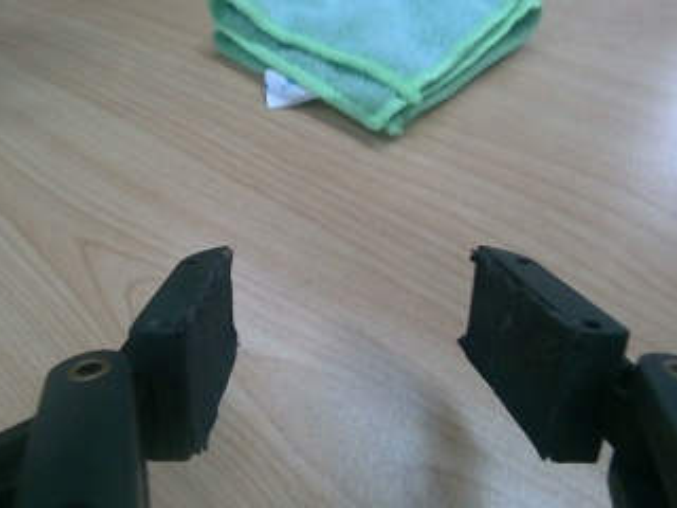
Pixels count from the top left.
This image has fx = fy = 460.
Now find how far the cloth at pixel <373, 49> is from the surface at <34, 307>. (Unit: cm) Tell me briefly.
roughly 16.3 centimeters

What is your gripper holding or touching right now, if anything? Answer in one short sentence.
The gripper is not holding or touching anything.

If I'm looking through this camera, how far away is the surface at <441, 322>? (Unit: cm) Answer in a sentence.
The surface at <441, 322> sits about 13.8 centimeters away.

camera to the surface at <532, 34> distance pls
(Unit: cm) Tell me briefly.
Roughly 24.8 centimeters from the viewpoint.

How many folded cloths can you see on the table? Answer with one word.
One

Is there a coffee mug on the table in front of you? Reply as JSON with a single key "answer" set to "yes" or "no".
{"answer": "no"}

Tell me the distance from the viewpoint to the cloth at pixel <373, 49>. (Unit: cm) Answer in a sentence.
The camera is 19.7 centimeters from the cloth at pixel <373, 49>.

